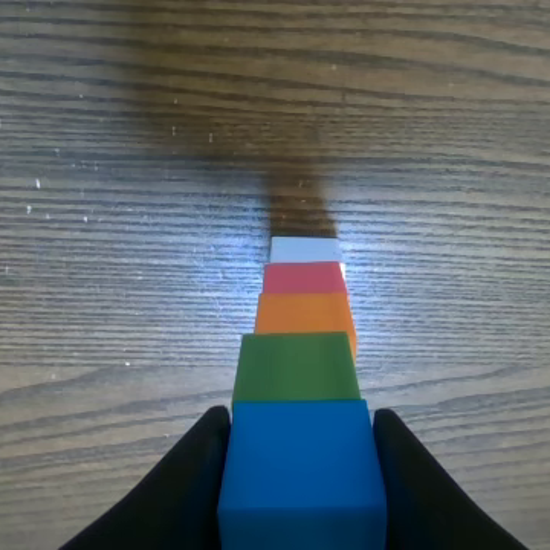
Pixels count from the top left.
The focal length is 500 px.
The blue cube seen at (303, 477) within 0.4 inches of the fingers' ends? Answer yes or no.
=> No
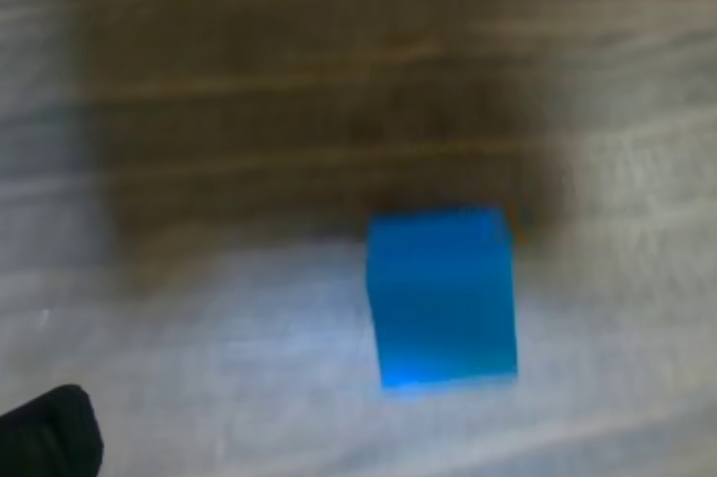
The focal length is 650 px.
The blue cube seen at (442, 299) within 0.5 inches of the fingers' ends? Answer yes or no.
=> No
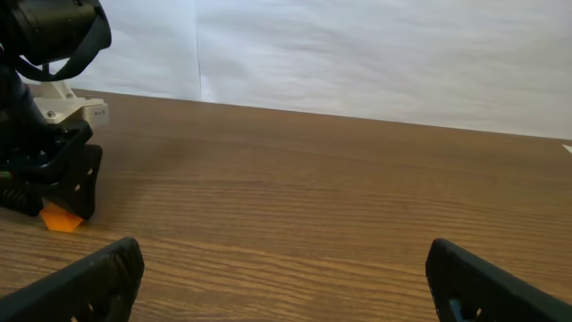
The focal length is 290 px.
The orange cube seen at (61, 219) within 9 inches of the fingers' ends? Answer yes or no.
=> No
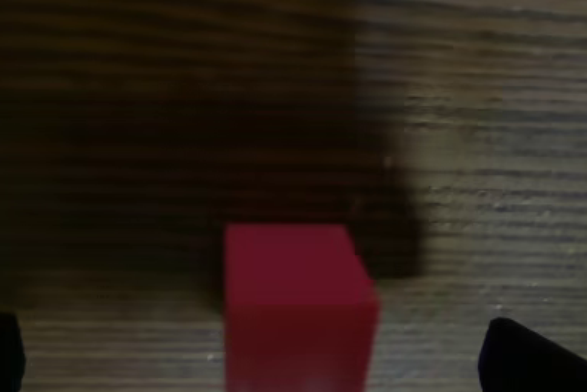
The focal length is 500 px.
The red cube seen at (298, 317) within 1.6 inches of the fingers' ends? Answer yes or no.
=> Yes
